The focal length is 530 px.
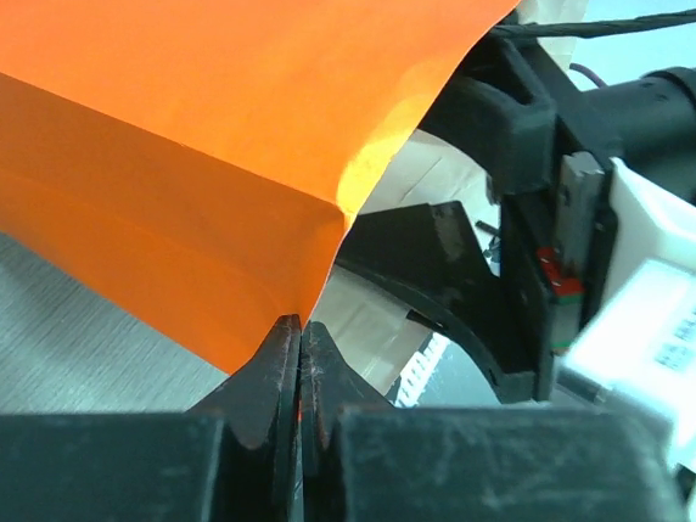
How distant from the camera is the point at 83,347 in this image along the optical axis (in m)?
0.325

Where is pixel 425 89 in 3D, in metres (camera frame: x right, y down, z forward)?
(0.019, -0.043, 0.134)

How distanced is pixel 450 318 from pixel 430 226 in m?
0.050

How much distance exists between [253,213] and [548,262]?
0.312 feet

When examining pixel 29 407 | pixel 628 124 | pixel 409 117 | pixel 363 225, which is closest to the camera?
pixel 409 117

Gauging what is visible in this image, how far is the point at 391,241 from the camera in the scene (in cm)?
23.9

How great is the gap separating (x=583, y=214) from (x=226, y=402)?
0.366 ft

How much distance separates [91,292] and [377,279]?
0.687 feet

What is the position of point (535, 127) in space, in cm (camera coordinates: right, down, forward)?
(4.3, -3.1, 12.6)

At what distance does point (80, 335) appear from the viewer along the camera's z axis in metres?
0.325

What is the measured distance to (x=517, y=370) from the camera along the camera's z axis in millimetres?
190

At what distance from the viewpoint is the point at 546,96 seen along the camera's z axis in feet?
0.426

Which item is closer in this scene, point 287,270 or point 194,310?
point 287,270

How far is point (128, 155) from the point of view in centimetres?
14.8

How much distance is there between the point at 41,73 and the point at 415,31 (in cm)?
11.5

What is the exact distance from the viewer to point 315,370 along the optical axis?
0.326 ft

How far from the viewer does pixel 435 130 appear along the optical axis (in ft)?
0.520

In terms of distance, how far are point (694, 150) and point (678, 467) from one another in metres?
0.104

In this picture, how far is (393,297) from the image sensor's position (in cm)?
23.6

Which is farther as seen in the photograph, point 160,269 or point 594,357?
point 160,269

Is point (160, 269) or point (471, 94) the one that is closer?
point (471, 94)

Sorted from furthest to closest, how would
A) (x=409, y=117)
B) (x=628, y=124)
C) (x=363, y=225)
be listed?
(x=363, y=225) > (x=628, y=124) > (x=409, y=117)

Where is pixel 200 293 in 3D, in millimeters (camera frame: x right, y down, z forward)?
(-48, 11, 169)
